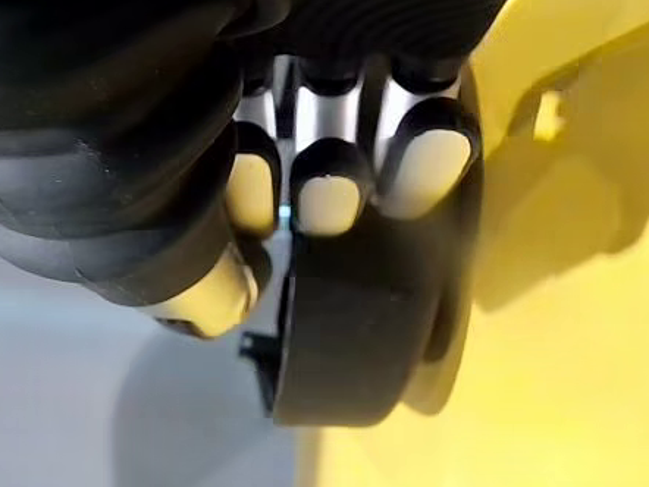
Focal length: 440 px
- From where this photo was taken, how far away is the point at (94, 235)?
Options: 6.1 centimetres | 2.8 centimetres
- 6.1 centimetres
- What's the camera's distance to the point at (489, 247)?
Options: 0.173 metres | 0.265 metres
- 0.173 metres
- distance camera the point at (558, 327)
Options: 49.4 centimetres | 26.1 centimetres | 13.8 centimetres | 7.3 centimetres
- 13.8 centimetres
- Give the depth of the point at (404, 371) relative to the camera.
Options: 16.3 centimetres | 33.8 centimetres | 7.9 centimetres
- 16.3 centimetres
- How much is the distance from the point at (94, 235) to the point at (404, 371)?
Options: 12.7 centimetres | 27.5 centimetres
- 12.7 centimetres
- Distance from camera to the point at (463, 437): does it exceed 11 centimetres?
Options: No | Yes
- Yes
